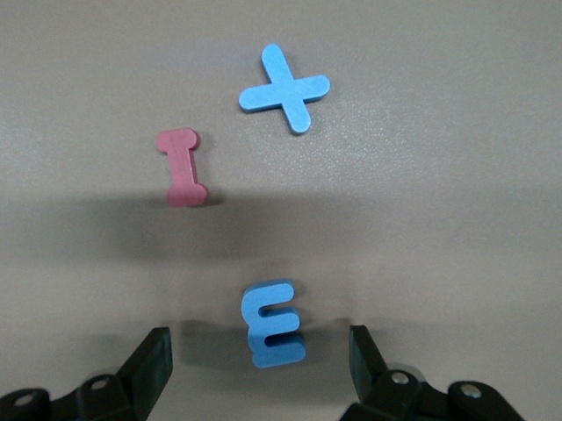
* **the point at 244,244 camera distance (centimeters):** 15.1
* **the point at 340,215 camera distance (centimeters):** 15.1
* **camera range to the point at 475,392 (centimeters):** 9.6
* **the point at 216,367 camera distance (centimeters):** 15.6
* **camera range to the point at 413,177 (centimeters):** 15.1
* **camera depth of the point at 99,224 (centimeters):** 14.8
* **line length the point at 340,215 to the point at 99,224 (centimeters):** 10.6
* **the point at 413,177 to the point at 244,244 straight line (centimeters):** 8.1
